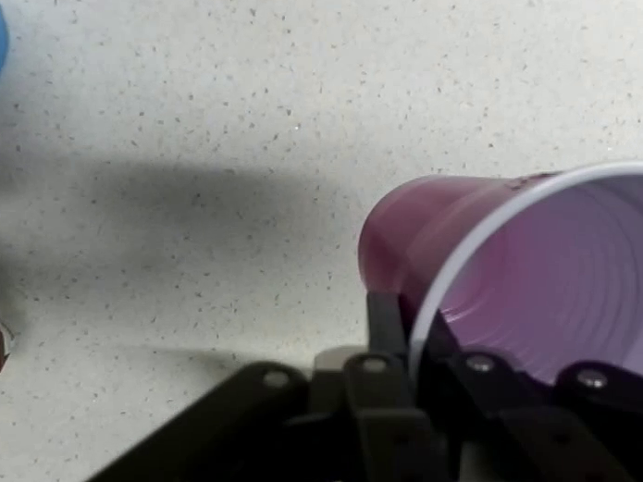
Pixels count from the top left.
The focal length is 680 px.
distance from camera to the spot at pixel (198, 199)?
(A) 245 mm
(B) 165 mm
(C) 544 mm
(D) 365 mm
(D) 365 mm

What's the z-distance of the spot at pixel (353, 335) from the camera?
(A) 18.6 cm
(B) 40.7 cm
(B) 40.7 cm

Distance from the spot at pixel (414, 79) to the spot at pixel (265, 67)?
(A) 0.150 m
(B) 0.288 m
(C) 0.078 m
(C) 0.078 m

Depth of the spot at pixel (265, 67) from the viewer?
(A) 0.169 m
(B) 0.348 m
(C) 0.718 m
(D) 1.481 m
(B) 0.348 m

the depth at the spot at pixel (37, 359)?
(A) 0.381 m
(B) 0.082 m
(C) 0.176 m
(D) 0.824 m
(A) 0.381 m

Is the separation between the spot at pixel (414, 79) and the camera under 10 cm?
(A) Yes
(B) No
(B) No

